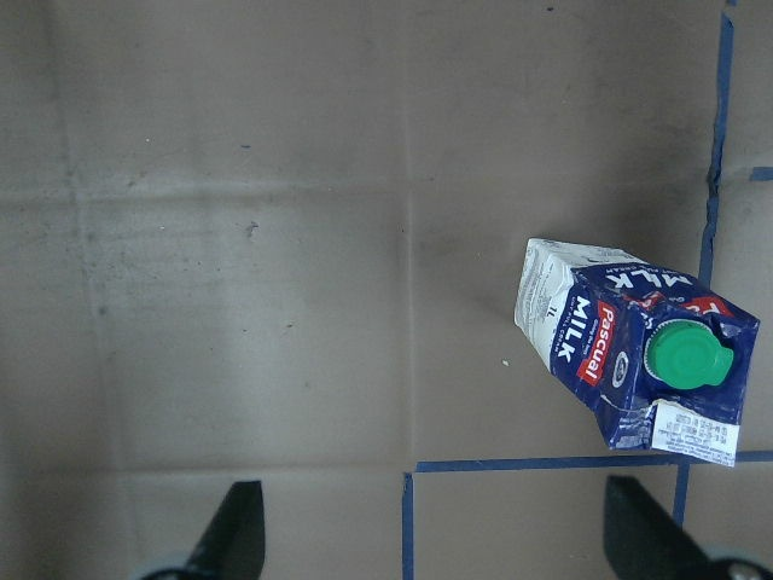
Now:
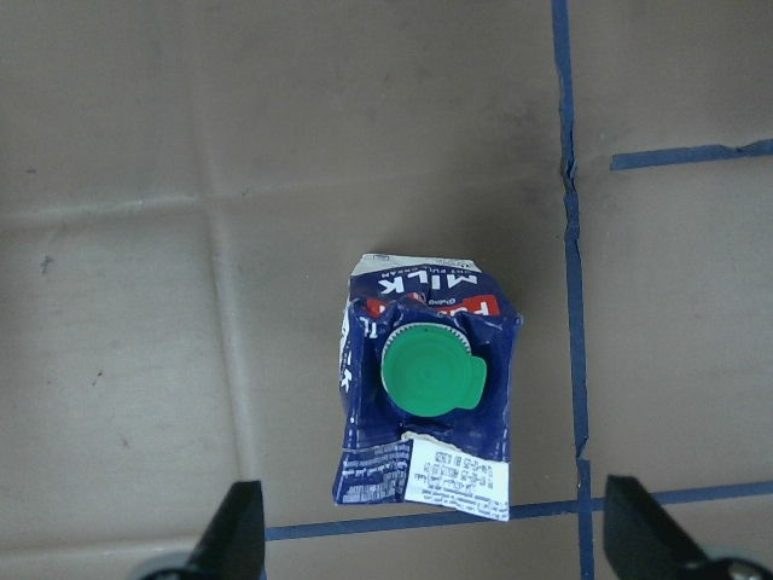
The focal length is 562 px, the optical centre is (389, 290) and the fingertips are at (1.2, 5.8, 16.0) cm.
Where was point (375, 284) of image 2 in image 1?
[601, 278]
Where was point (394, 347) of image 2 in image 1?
[666, 337]
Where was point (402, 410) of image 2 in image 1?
[664, 383]
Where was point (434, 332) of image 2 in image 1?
[697, 328]
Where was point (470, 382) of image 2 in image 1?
[720, 366]
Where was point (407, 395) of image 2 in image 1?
[671, 373]
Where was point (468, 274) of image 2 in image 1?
[678, 275]
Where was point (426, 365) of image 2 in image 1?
[688, 351]
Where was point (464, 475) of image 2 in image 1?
[701, 433]
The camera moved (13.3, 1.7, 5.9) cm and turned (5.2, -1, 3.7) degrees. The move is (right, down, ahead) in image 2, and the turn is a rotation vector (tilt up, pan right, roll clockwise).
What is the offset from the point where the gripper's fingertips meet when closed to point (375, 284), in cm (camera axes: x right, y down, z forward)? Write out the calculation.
In image 1: (601, 278)
Lens distortion: small
Without the rotation = (601, 278) rotated by (-5.2, 1, -3.7) degrees = (613, 315)
Parallax in x = 613 - 375 = 238 px
Pixels from centre = 613 - 389 = 224 px
Depth = (focal length * move right - pixels from centre * move ahead) / parallax = (562 * 13.3 - 224 * 5.9) / 238 = (7474.6 - 1321.6) / 238 = 6153 / 238 = 25.9 cm
Right of the camera = (x - centre x) * depth / focal length = (375 - 389) * 25.9 / 562 = -0.6 cm
Down from the camera = (y - centre y) * depth / focal length = (284 - 290) * 25.9 / 562 = -0.3 cm
From the fingertips = (right, down, depth) - fingertips = (-0.6, -0.3, 25.9) - (1.2, 5.8, 16.0) = (-1.8, -6.1, 9.9) cm
Between the fingers? no
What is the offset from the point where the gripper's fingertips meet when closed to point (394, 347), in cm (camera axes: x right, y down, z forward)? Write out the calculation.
In image 1: (666, 337)
Lens distortion: small
Without the rotation = (666, 337) rotated by (-5.2, 1, -3.7) degrees = (685, 371)
Parallax in x = 685 - 394 = 291 px
Pixels from centre = 685 - 389 = 296 px
Depth = (focal length * move right - pixels from centre * move ahead) / parallax = (562 * 13.3 - 296 * 5.9) / 291 = (7474.6 - 1746.4) / 291 = 5728.2 / 291 = 19.7 cm
Right of the camera = (x - centre x) * depth / focal length = (394 - 389) * 19.7 / 562 = 0.2 cm
Down from the camera = (y - centre y) * depth / focal length = (347 - 290) * 19.7 / 562 = 2.0 cm
From the fingertips = (right, down, depth) - fingertips = (0.2, 2.0, 19.7) - (1.2, 5.8, 16.0) = (-1.0, -3.8, 3.7) cm
Between the fingers? no
